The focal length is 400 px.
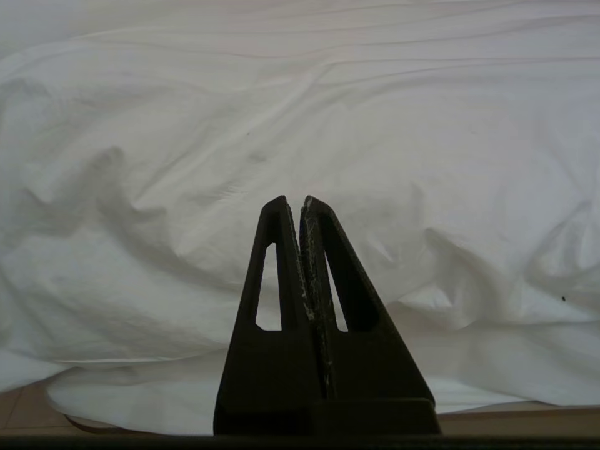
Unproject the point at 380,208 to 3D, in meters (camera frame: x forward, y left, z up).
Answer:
(0.289, -0.056, 0.012)

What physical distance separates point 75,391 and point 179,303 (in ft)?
0.49

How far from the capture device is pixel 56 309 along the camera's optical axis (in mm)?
325

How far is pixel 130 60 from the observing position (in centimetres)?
33.5

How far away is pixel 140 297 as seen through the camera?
0.31m

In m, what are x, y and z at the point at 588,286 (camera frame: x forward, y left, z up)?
(0.315, -0.215, -0.046)

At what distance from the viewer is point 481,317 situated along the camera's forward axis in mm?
338

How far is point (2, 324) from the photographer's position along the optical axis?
12.77 inches

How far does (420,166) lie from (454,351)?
0.641 feet

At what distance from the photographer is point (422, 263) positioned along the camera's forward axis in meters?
0.31

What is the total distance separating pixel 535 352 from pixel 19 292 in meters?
0.46

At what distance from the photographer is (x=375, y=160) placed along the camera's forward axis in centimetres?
28.4

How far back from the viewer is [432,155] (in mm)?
287

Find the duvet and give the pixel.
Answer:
(269,112)

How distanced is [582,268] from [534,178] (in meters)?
0.08
